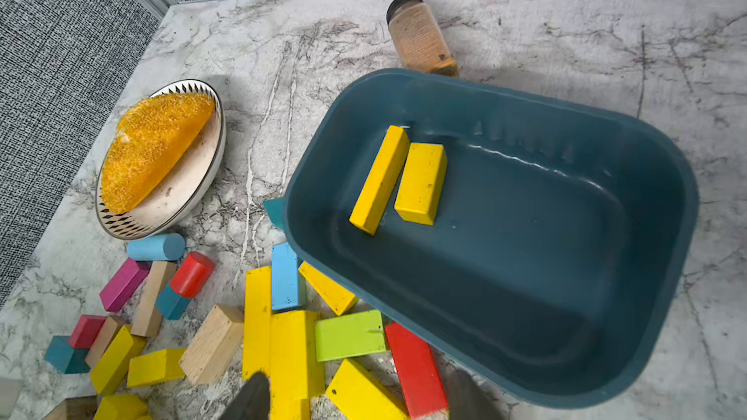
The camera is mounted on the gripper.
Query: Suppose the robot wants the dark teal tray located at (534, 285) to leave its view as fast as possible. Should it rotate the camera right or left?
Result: left
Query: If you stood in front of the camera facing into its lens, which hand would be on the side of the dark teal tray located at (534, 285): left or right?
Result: left
